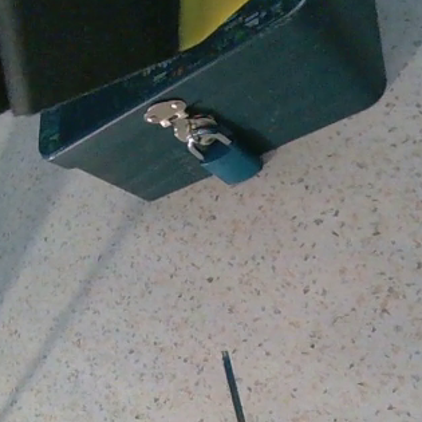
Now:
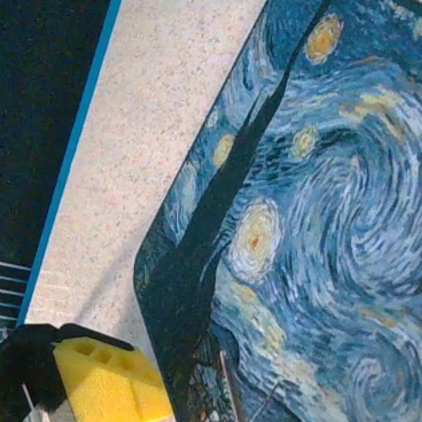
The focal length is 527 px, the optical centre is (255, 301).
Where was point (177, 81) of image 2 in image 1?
out of view
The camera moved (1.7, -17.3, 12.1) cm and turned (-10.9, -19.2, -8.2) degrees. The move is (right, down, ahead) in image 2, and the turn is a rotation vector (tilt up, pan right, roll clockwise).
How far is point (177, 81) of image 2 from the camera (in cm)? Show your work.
Match in image 1: out of view, so can't triangulate
Estimated depth ≈ 38.9 cm
